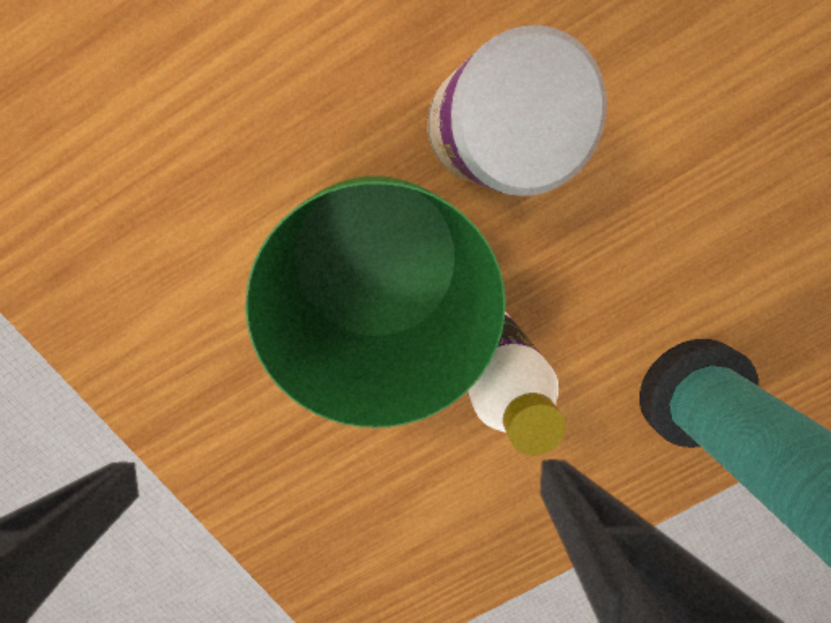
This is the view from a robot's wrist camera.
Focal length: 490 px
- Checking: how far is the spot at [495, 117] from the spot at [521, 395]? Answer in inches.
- 5.5 inches
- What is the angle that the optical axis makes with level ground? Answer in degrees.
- 71°
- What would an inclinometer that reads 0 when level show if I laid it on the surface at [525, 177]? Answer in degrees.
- 0°
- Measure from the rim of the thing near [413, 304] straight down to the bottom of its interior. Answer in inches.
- 4.7 inches
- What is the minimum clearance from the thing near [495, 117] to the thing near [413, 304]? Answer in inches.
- 0.7 inches
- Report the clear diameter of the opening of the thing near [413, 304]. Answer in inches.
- 4.8 inches
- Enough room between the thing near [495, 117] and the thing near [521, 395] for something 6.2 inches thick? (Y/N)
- N
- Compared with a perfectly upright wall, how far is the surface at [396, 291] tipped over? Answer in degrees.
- 90°
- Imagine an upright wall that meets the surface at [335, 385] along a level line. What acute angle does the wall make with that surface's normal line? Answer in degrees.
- 89°
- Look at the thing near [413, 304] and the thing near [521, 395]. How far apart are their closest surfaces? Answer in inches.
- 0.5 inches
